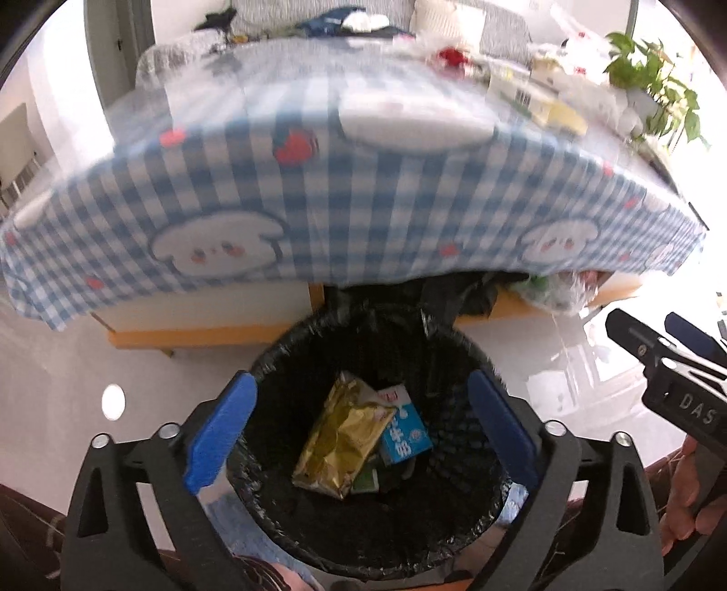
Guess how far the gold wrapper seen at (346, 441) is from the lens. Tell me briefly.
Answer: 13.7 in from the camera.
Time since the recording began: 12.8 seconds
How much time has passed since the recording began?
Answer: 12.8 seconds have passed since the recording began.
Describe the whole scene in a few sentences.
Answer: A black-lined bin sits on a pale floor with a few wrappers inside it, between the dark jaws of a gripper. Behind it is a table covered with a blue and white checked cloth printed with white cartoon faces and red hearts. Various items and a green leafy plant are at the far side and right of the table.
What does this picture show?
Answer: It shows a gripper held over a bin lined with a black bag, in front of a table with a blue and white checked cloth.
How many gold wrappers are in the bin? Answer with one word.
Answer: One
